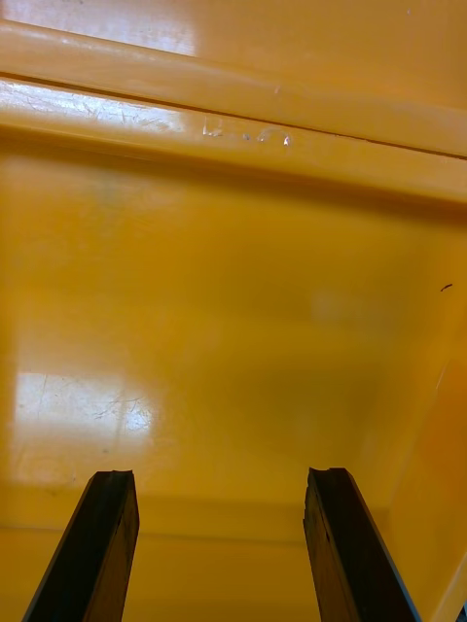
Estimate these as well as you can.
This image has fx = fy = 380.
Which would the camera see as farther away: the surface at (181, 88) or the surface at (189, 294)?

Probably the surface at (189, 294).

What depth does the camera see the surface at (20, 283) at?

It's about 215 mm away.

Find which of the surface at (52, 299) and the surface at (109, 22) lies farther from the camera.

The surface at (52, 299), I'd say.

